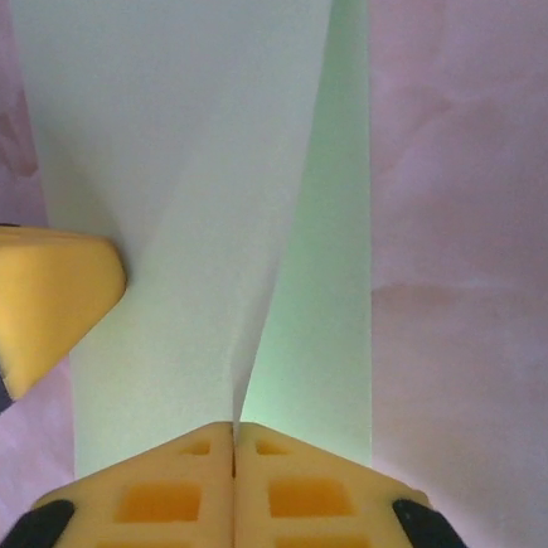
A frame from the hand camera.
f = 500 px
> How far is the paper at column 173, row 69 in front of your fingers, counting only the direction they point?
47 mm in the pointing direction.
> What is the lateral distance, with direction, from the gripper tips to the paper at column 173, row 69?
It comes to 13 mm to the left.
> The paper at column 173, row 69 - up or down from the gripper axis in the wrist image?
Head up to aim at the paper at column 173, row 69.
